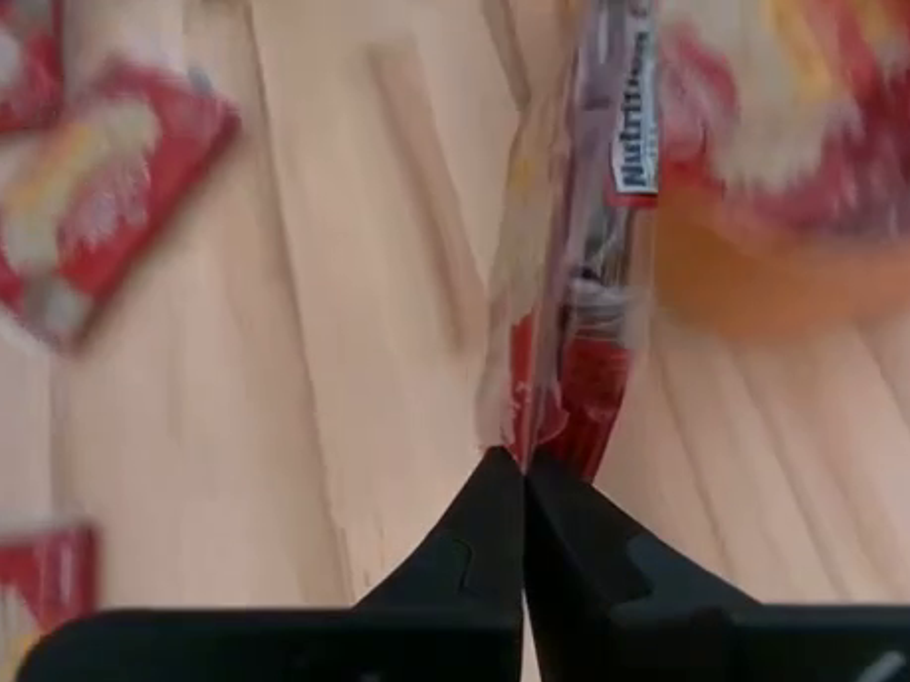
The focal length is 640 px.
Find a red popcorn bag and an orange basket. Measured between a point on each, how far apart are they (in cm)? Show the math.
Red popcorn bag: at (46, 256), depth ≈ 33.7 cm
Orange basket: at (782, 290), depth ≈ 21.9 cm
Difference in the image plane ≈ 33.1 cm
Depth difference = 33.7 - 21.9 = 11.8 cm
Total distance = √(difference in the image plane² + depth difference²) = √(33.1² + 11.8²) = 35.1 cm
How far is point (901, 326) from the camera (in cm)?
28.8
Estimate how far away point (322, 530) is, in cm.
29.2
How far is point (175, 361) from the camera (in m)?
0.33
